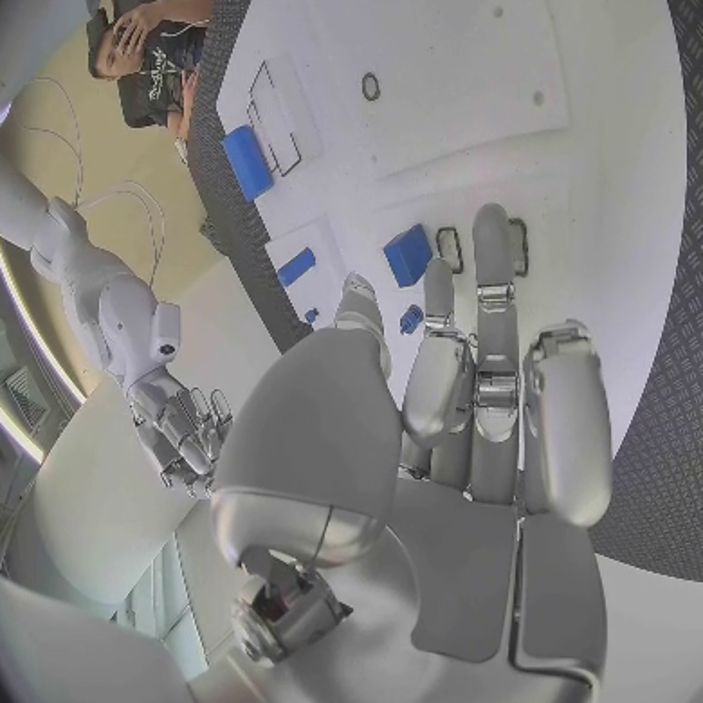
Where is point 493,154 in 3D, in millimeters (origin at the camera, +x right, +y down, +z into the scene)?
(59, -68, 80)

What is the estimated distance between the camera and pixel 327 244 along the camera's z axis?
20.6cm

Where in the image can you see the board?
(493, 65)

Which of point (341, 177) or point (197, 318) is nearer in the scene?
point (341, 177)

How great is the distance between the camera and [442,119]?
0.084m

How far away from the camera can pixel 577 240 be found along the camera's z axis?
0.071 metres

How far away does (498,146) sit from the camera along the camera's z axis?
76 mm

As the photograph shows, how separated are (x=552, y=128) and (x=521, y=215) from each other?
0.035 m

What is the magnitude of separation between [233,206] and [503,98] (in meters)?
0.416

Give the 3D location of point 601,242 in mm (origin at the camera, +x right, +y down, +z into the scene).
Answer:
(102, -36, 63)

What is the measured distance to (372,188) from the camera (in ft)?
0.469

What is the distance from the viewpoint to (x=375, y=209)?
0.151 meters

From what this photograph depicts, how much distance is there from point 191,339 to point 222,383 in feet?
0.899

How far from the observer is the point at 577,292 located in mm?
82

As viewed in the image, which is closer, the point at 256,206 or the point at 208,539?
the point at 256,206

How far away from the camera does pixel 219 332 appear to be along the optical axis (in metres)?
1.385

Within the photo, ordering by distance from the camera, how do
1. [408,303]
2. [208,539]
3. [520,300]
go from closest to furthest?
[520,300] → [408,303] → [208,539]

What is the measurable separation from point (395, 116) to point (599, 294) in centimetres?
12.1
